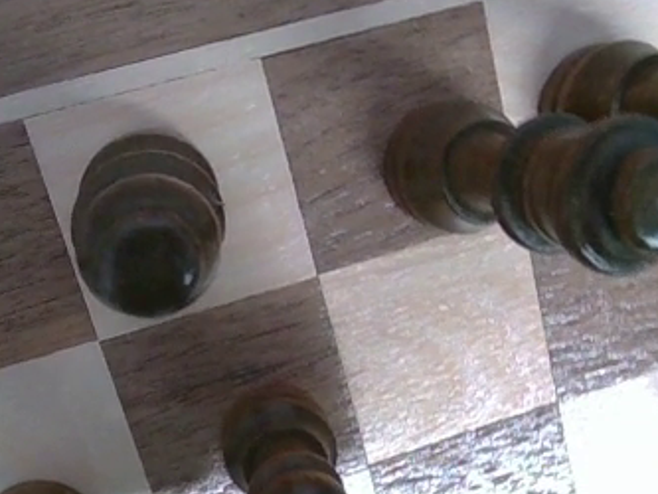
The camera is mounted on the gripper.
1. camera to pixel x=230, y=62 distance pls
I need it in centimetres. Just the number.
9.9
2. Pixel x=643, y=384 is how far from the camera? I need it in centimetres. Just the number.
12.0
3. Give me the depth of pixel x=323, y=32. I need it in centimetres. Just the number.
10.1
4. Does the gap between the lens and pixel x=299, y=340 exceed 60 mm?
yes
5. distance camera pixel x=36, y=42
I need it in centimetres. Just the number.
9.4
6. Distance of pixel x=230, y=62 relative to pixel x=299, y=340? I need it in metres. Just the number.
0.038
